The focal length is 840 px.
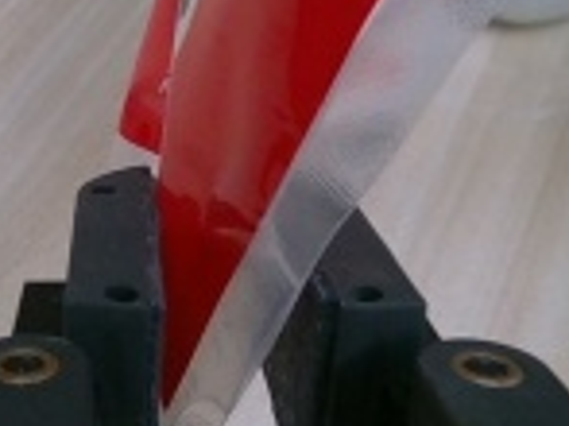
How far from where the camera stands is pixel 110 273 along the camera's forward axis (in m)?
0.087

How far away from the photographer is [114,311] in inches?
3.16

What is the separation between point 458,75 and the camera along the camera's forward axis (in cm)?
25.1

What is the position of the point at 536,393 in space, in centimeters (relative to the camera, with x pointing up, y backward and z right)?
(-1.5, -7.6, 2.1)

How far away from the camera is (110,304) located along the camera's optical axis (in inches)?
3.17

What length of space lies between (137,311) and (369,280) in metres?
0.023

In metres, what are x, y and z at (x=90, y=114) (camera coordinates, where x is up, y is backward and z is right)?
(0.023, -0.196, -0.046)

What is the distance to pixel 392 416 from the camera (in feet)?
0.272

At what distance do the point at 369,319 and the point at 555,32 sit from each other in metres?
0.221

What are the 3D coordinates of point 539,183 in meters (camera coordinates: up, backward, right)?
(0.008, -0.243, 0.068)

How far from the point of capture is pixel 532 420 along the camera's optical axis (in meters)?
0.071

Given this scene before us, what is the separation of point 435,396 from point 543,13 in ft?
0.711

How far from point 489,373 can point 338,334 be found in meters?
0.014

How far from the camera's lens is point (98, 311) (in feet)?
0.263

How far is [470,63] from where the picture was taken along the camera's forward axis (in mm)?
255

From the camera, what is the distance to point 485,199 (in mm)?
233
